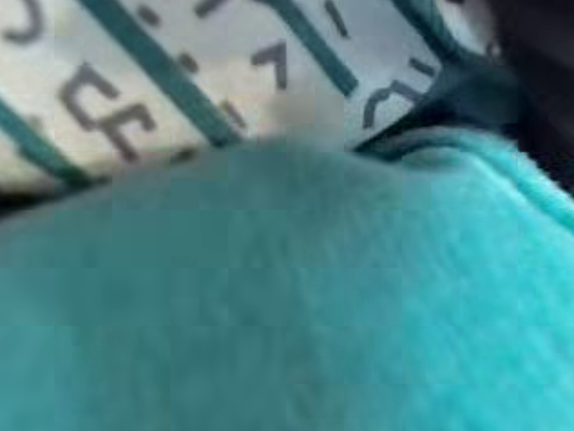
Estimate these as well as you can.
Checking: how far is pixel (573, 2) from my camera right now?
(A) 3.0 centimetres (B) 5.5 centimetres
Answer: (B)
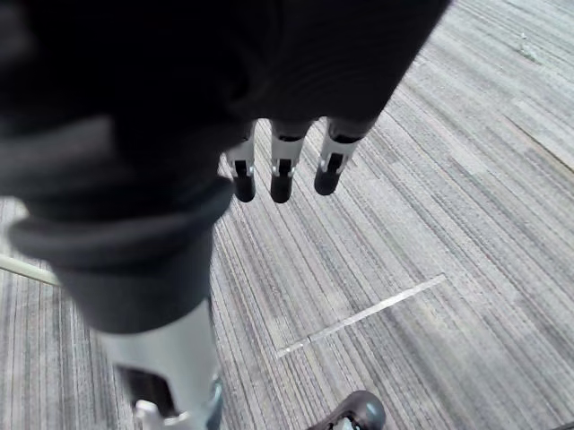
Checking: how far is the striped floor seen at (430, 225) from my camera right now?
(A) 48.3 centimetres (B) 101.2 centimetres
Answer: (A)
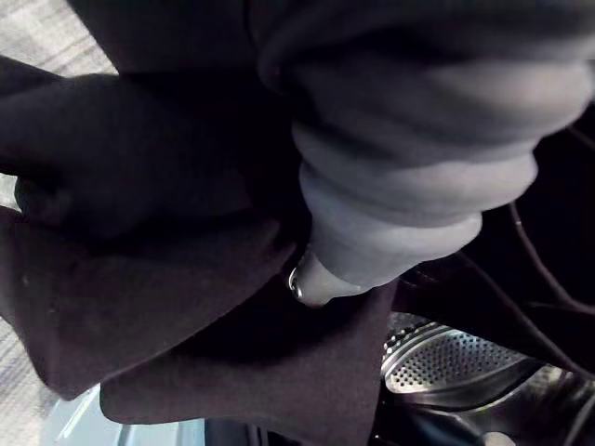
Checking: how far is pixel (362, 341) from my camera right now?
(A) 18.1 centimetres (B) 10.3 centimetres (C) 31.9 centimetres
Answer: (B)
